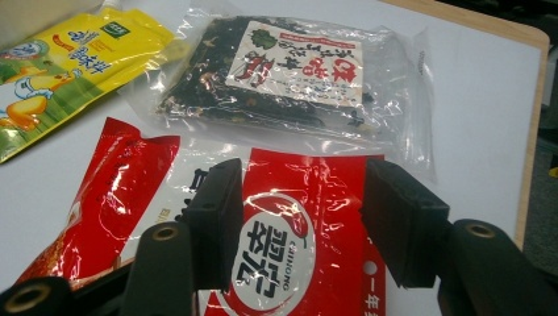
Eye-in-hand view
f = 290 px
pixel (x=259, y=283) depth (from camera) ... 18.0cm
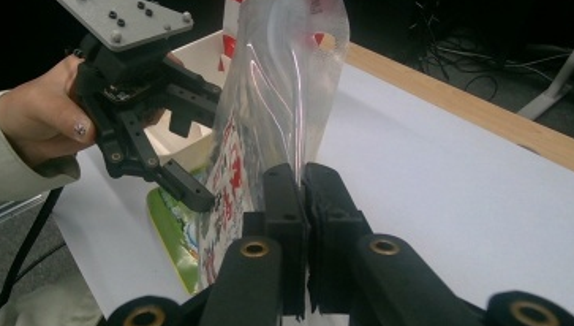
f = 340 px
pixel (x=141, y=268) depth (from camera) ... 34.8cm
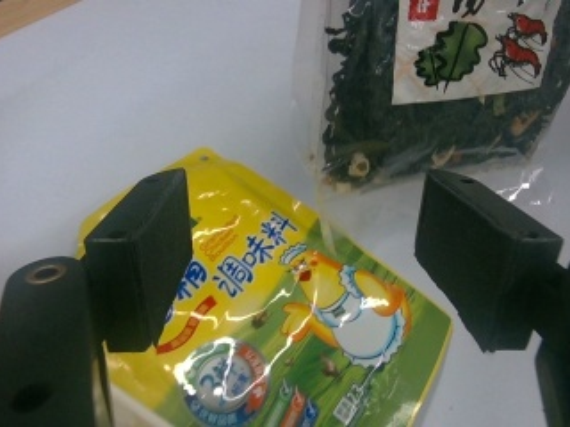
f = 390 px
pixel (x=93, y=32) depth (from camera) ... 36.5cm
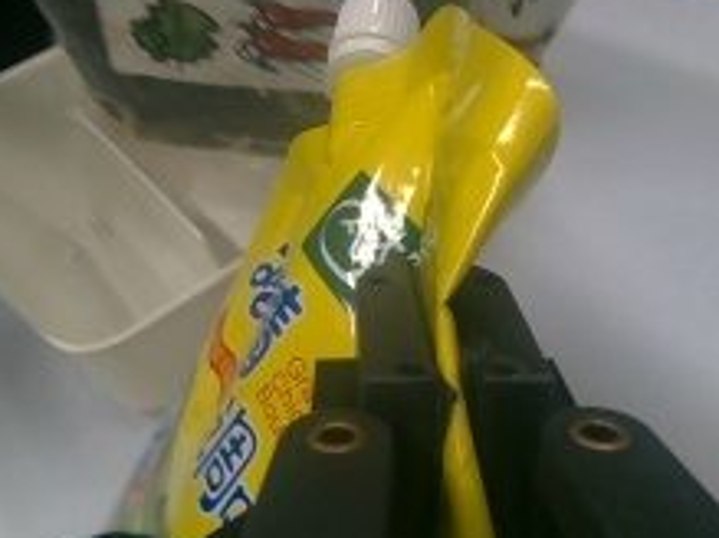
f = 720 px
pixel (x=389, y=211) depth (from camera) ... 11.7cm
